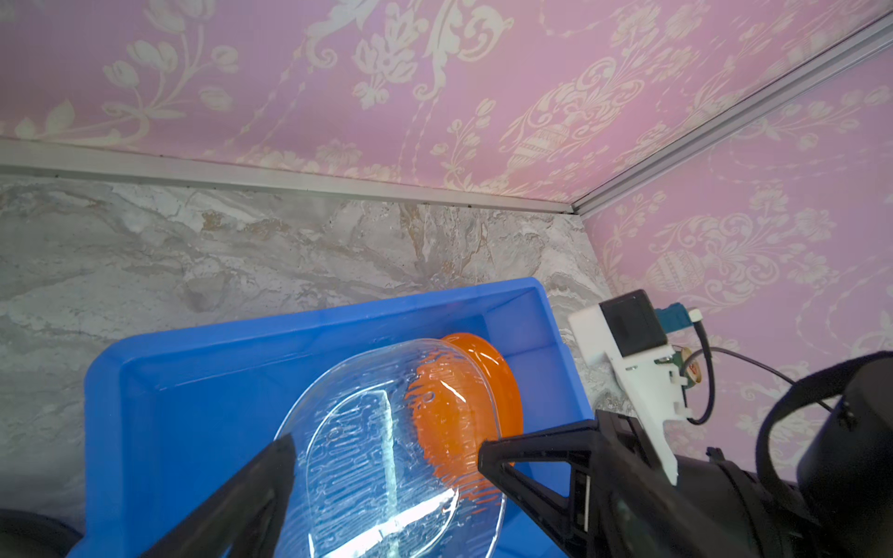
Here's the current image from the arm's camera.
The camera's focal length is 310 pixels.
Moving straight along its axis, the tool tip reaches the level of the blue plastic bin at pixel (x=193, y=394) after 108 mm.
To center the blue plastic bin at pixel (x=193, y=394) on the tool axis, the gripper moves 180 mm left and 88 mm down.
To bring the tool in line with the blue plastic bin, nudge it left.
